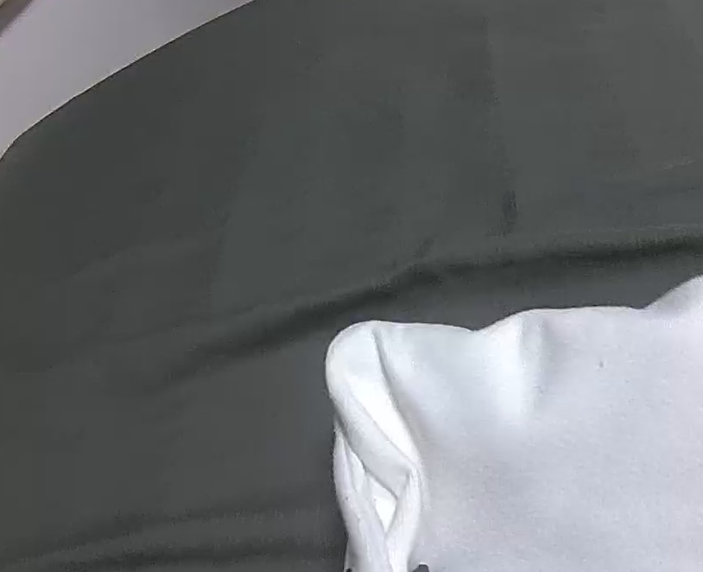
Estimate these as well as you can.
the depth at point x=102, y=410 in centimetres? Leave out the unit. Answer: 30.6
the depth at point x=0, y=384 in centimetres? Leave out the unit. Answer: 36.8
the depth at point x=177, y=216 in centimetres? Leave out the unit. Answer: 38.6
